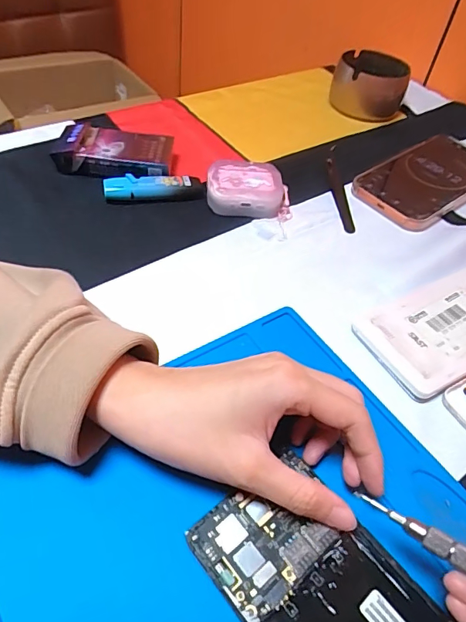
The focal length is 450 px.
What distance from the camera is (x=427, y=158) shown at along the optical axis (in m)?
0.463

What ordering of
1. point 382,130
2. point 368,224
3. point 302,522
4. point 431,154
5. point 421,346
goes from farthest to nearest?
point 382,130 > point 431,154 > point 368,224 > point 421,346 > point 302,522

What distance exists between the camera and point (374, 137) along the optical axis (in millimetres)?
528

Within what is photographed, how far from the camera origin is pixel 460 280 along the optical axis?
1.155 ft

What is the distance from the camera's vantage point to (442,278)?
0.358 meters

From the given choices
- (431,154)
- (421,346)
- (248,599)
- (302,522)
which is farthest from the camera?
(431,154)

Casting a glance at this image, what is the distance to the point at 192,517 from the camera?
0.225 m

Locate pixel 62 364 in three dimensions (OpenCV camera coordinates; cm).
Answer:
(-8.1, 2.5, 21.3)

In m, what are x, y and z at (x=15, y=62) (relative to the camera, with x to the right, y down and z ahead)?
(-0.464, -0.530, 0.965)

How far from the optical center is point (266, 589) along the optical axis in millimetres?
204

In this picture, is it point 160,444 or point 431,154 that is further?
point 431,154

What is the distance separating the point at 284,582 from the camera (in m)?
0.208

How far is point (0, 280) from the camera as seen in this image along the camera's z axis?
0.250 m

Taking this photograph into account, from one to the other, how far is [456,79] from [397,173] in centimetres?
39.2

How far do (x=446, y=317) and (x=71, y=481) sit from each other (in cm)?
26.6

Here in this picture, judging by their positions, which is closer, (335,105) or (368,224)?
(368,224)

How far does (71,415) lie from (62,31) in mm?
1238

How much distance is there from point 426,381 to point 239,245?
0.570 feet

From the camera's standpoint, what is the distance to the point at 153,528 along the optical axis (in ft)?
0.729

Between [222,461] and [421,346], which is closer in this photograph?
[222,461]

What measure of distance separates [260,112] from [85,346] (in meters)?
0.424

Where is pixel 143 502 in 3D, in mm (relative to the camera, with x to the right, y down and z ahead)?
(-45, 98, 230)

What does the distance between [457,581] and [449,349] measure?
6.13 inches
